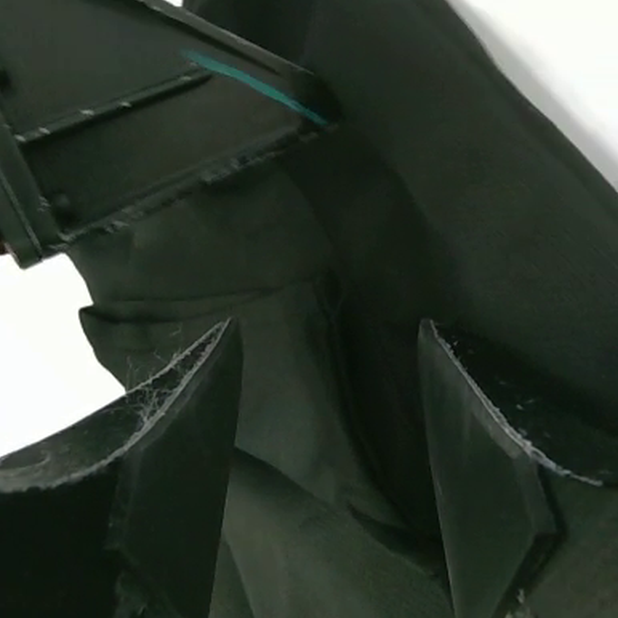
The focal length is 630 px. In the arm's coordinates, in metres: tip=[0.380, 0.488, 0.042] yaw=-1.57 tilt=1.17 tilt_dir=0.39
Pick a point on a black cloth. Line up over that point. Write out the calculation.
Black cloth: pixel (447, 208)
Spot straight below the gripper: (380, 339)
Offset right in the image ≈ 0.024 m
Offset up in the image ≈ 0.030 m
Image right, in the arm's axes = (cos(yaw), sin(yaw)) = (cos(-1.57), sin(-1.57)) = (0.001, -1.000)
Image up, in the arm's axes = (-sin(yaw), cos(yaw)) = (1.000, 0.001)
Move = offset right × image right + offset up × image up = 0.024 × (0.001, -1.000) + 0.030 × (1.000, 0.001) = (0.030, -0.024) m
Target = tip + move = (0.380, 0.488) + (0.030, -0.024) = (0.410, 0.464) m
Length of the move = √(0.030² + (-0.024)²) = 0.038 m
Lined up before the move (within 0.02 m)? 0.038 ≥ 0.02, so no
